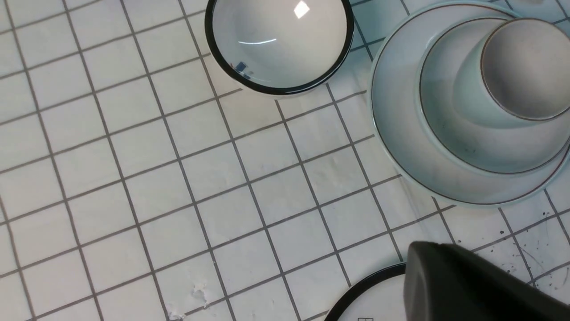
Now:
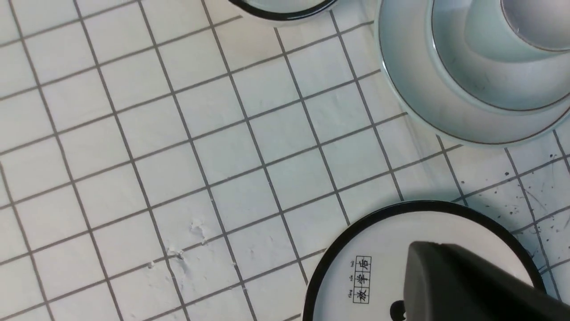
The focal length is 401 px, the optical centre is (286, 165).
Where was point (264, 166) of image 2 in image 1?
[266, 227]
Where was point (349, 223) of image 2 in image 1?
[350, 284]
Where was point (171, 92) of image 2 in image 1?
[177, 159]
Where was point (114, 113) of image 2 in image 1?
[122, 179]
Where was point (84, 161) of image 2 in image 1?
[91, 226]
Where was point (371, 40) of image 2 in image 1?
[364, 107]
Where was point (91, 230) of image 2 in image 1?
[95, 294]
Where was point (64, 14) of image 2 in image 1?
[79, 88]
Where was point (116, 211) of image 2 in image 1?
[121, 275]
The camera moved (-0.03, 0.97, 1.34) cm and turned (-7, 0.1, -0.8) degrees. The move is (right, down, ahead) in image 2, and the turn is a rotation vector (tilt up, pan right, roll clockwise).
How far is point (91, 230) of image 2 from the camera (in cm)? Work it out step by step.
In image 1: (95, 294)
Lens distortion: small
Corrected for the turn = (95, 294) rotated by (7, -0.1, 0.8) degrees = (99, 239)
Parallax in y = 239 - 230 = 9 px, too small to triangulate
Estimated depth ≈ 30.9 cm
